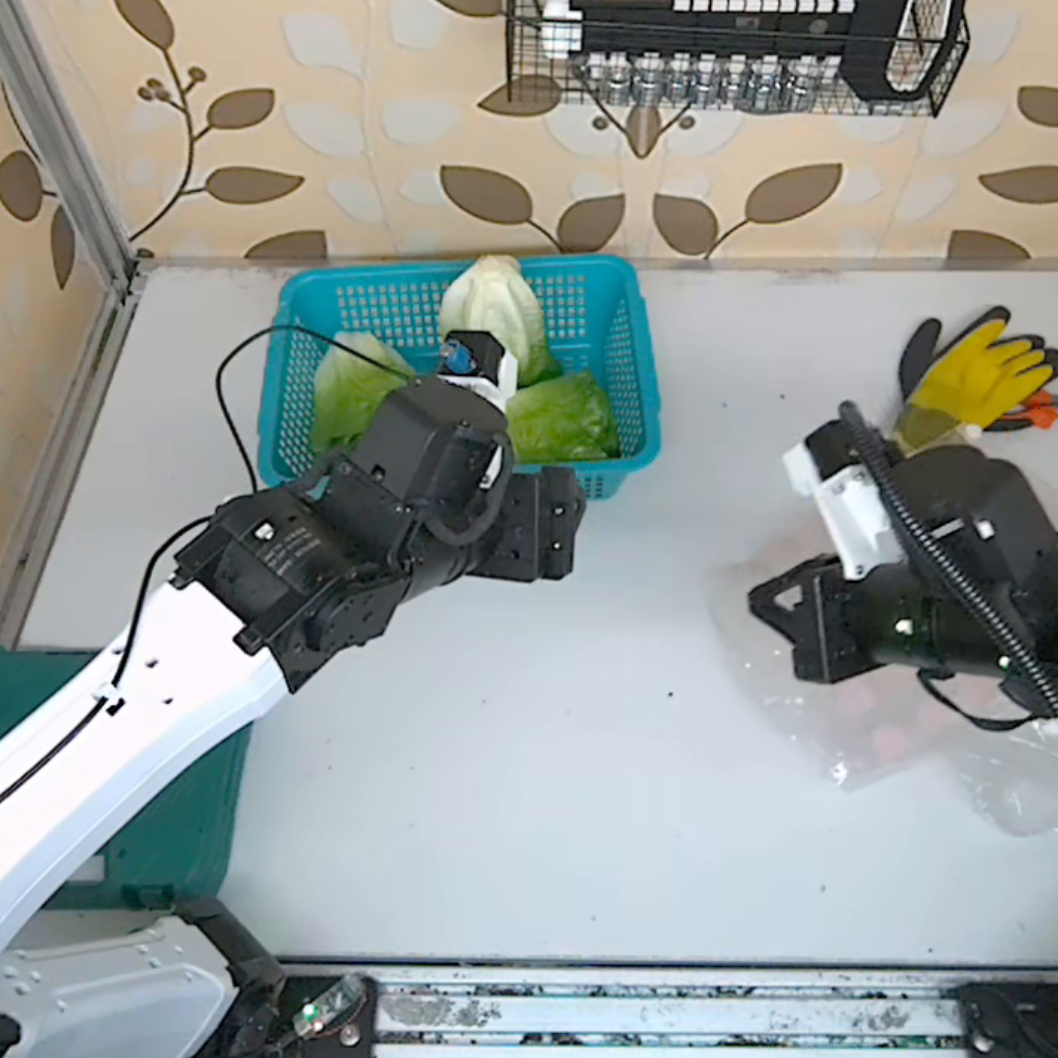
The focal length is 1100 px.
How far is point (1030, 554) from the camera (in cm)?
53.1
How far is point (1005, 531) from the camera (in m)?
0.52
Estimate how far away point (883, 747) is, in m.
0.80
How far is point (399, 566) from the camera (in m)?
0.53
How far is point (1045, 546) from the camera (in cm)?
53.8
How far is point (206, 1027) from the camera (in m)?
0.63
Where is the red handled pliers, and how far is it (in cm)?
(1040, 409), 107.8 cm
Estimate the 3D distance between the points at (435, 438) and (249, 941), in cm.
38.7
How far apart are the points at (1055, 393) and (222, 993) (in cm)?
89.7
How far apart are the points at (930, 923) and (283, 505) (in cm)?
59.5
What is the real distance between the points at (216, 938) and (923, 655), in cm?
45.2
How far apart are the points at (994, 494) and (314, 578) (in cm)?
32.1
